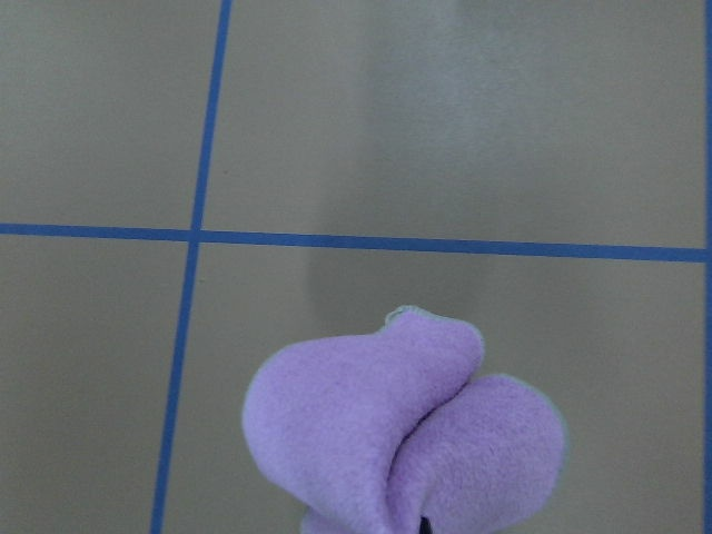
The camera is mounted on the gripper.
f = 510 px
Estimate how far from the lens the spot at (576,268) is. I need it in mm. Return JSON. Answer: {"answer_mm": 382}
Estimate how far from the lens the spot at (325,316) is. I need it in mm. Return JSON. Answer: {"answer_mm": 409}
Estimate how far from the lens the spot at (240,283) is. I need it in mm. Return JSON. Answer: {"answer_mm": 424}
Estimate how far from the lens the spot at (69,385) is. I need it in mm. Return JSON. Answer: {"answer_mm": 437}
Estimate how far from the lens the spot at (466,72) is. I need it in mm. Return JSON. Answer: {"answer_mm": 416}
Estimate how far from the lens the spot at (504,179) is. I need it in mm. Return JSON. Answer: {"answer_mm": 400}
